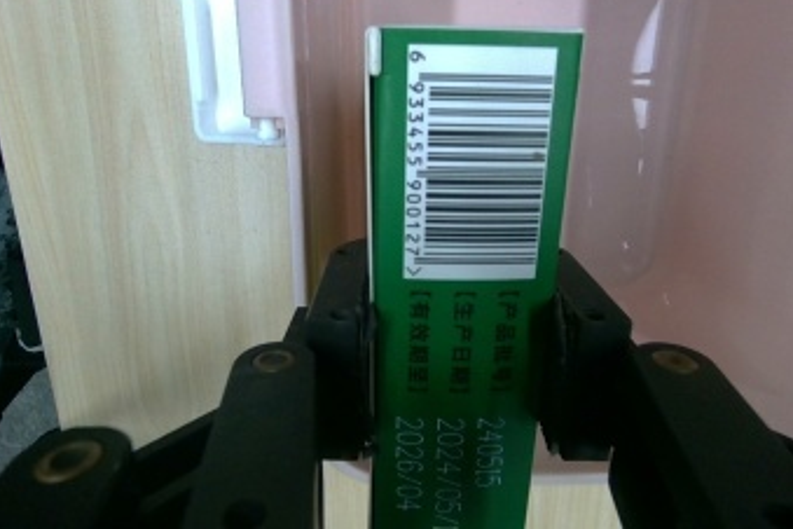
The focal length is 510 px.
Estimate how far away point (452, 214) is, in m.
0.072
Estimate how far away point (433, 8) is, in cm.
21.6
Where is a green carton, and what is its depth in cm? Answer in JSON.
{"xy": [469, 202], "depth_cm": 7.2}
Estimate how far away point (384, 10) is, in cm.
21.7
